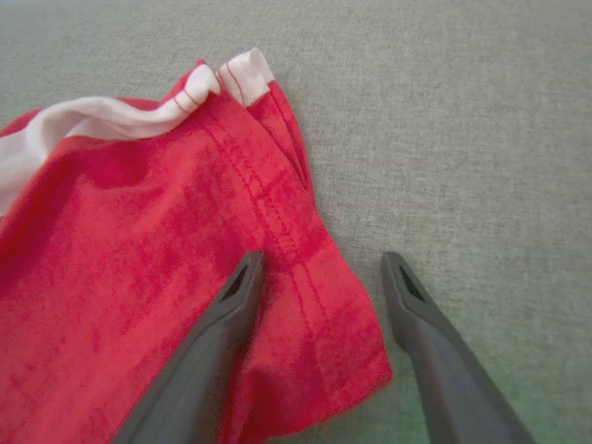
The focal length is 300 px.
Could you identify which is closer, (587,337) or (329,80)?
(587,337)

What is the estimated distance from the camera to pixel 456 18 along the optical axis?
15.3 cm

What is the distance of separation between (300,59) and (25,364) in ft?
0.553

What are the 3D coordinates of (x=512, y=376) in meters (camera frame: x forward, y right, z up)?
(0.084, 0.064, -0.046)

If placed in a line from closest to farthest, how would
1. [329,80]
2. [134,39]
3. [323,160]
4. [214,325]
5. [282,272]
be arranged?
[214,325]
[282,272]
[323,160]
[329,80]
[134,39]

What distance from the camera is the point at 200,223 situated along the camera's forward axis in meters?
0.112

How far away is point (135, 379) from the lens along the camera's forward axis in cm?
9.6

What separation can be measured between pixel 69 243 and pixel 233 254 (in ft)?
0.199

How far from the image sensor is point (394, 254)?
0.332ft

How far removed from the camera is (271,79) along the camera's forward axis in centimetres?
13.7

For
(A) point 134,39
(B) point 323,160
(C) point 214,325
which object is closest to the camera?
(C) point 214,325

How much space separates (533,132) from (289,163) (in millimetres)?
101

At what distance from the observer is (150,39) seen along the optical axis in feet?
0.618

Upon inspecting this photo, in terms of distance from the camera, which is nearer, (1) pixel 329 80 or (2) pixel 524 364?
(2) pixel 524 364

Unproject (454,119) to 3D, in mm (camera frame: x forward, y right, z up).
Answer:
(125, 68, 44)

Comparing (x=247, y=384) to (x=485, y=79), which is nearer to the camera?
(x=247, y=384)

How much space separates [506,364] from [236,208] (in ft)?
0.333

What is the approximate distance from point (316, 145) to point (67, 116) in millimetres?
92

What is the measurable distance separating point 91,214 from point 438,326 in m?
0.122

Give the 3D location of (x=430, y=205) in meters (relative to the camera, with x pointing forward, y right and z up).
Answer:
(0.110, 0.050, 0.006)

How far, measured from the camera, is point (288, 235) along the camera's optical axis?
0.108m

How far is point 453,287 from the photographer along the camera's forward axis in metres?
0.097

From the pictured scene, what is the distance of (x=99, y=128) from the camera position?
119mm
